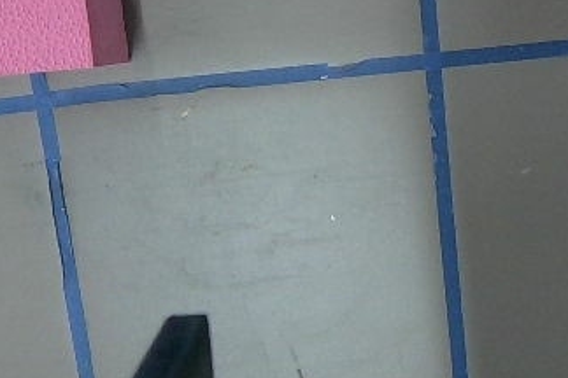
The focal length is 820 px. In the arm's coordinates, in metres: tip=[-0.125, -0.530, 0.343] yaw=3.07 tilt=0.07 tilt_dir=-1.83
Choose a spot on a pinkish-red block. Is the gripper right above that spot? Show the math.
Pinkish-red block: at (46, 13)
Where the gripper would land: (423, 116)
Gap right in the image ~ -0.200 m
Gap up in the image ~ 0.065 m
Image right, in the arm's axes = (cos(yaw), sin(yaw)) = (cos(3.07), sin(3.07)) = (-0.997, 0.072)
Image up, in the arm's axes = (-sin(yaw), cos(yaw)) = (-0.072, -0.997)
Move = gap right * image right + gap up * image up = -0.200 * (-0.997, 0.072) + 0.065 * (-0.072, -0.997) = (0.195, -0.079) m
Target = tip + move = (-0.125, -0.530) + (0.195, -0.079) = (0.070, -0.609) m
Length of the move = sqrt(0.195**2 + (-0.079)**2) = 0.210 m
Lined up (within 0.02 m)? 0.210 >= 0.02, so no
